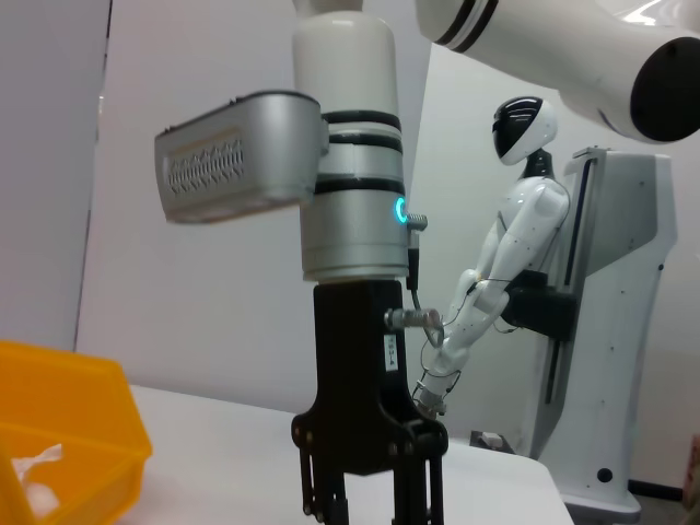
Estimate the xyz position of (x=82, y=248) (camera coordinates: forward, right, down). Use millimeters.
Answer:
(874, -339, -22)

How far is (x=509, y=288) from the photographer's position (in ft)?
6.527

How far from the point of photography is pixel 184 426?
2.376ft

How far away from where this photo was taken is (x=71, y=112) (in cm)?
82.7

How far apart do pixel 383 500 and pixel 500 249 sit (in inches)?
56.02

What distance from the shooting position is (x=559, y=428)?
6.594 feet

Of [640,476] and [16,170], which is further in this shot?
[640,476]

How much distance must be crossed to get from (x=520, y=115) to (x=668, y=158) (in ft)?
1.418

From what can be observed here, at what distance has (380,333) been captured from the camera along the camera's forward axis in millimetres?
345

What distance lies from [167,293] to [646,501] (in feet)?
8.487

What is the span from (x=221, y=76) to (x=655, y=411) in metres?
2.422

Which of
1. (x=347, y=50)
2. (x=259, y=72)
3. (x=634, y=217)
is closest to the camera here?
(x=347, y=50)

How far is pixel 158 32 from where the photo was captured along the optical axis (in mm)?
850

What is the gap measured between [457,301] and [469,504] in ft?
5.031

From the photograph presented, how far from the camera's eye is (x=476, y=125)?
8.298 feet

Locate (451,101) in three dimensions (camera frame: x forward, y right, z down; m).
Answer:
(2.528, 0.410, -0.623)

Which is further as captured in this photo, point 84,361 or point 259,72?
point 259,72

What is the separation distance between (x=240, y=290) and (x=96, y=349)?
0.671 feet

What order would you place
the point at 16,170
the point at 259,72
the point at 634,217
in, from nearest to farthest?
the point at 16,170 < the point at 259,72 < the point at 634,217

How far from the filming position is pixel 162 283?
0.869 m

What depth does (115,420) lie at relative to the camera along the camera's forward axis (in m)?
0.488

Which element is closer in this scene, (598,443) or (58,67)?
(58,67)

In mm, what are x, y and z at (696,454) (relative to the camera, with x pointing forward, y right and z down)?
(2639, 1387, 743)
